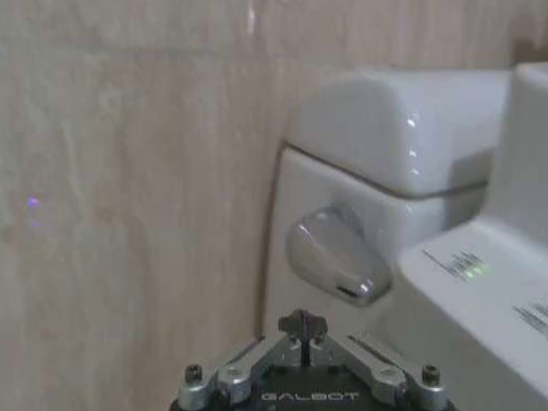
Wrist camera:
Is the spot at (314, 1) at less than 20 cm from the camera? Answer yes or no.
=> no
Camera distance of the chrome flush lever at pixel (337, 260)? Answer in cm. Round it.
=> approx. 23 cm
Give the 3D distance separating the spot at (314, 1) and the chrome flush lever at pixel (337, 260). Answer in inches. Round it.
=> approx. 10 in
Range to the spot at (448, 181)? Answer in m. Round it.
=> approx. 0.26 m
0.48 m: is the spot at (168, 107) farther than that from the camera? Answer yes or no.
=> no
